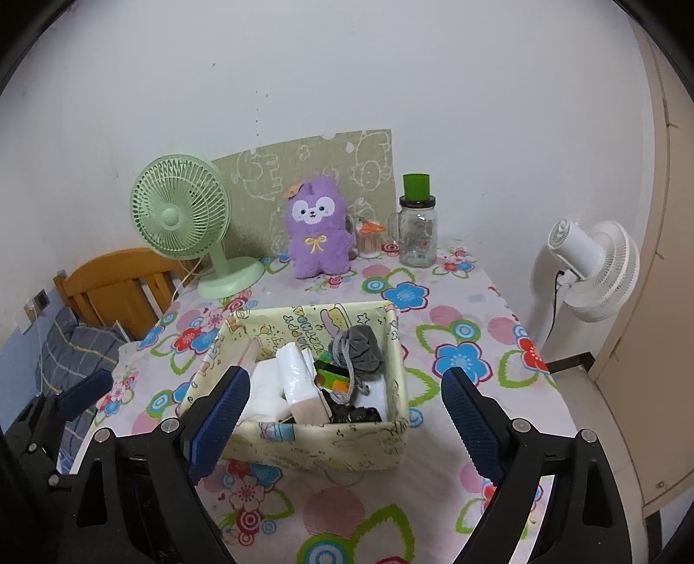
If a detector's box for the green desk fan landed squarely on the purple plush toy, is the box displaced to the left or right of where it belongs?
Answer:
right
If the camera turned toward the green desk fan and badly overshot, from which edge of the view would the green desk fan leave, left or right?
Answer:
right
